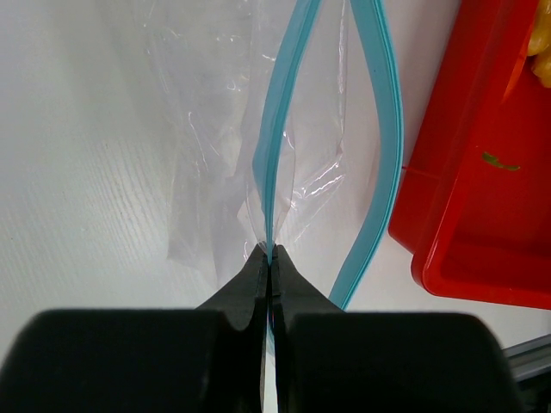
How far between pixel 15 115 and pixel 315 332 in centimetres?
25.6

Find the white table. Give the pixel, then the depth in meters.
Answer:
(77, 172), 0.227 meters

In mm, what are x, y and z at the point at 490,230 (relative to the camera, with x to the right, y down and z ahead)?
(198, 19, 308)

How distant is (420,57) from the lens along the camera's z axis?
0.835 feet

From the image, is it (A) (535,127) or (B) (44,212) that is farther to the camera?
(A) (535,127)

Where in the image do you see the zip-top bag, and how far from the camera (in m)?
[211,146], 0.241 m

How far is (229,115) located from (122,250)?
12.7 cm

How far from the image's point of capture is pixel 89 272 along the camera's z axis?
24.7cm

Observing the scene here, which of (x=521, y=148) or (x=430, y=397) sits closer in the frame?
(x=430, y=397)

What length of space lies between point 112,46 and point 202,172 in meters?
0.098

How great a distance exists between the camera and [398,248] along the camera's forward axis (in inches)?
11.68

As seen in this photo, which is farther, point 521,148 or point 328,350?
point 521,148

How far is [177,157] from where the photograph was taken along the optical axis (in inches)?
9.36

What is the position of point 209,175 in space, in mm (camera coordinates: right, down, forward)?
(-49, -25, 246)

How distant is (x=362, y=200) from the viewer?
27.7 centimetres

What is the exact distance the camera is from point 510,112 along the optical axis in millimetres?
279

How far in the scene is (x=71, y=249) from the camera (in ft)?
0.786

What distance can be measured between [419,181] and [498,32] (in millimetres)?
103

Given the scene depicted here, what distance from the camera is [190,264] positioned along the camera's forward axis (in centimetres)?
26.1

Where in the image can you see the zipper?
(274, 146)

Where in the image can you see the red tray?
(482, 172)
